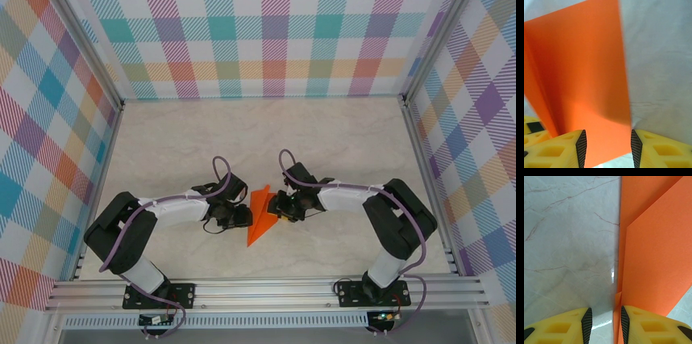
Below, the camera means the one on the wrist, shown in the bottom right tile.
The 3D distance between the paper near (662, 256) and the spot at pixel (531, 312) comes to 9.3 cm.
The depth of the paper near (662, 256) is 10.2 cm.
The picture puts the spot at pixel (689, 196) at a depth of 9.6 cm.
Seen from the camera, the spot at pixel (649, 265) lies at a depth of 10.0 cm.
The estimated depth of the spot at pixel (531, 312) from the camera is 7.5 cm.
The spot at pixel (580, 326) lies at roughly 6.4 cm from the camera.
Of the spot at pixel (547, 234) and the spot at pixel (679, 238), the one with the larger depth is the spot at pixel (679, 238).
In the real scene, the spot at pixel (679, 238) and the spot at pixel (580, 326) are separated by 9.1 cm, point to point.
